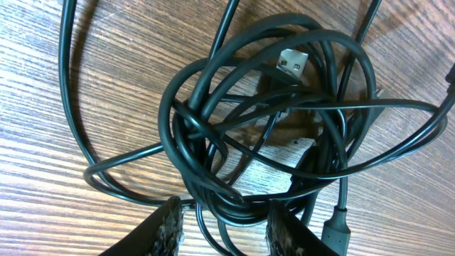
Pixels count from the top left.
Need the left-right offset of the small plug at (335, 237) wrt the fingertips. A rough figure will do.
That's 6 centimeters right.
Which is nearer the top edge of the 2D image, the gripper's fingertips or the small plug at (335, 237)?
The gripper's fingertips are nearer the top of the 2D image than the small plug at (335, 237).
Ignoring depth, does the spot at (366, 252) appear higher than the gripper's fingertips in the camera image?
Nope.
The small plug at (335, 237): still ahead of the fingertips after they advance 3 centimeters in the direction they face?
Nope.
